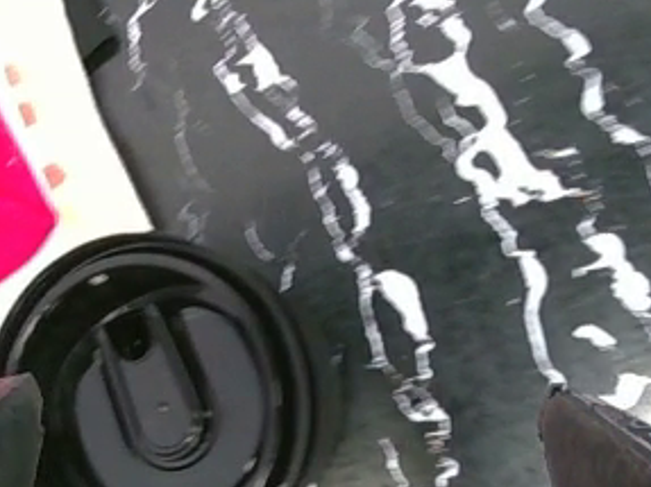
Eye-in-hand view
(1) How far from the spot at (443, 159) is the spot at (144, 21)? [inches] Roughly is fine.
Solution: 5
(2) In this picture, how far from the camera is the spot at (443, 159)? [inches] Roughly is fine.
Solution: 12
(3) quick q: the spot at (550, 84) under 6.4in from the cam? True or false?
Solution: false
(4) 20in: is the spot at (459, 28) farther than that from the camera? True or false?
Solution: false
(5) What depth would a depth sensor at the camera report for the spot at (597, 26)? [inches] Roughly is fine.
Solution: 12
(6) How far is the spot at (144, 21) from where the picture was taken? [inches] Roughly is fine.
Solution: 13
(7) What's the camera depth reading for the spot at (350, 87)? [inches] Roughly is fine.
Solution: 13
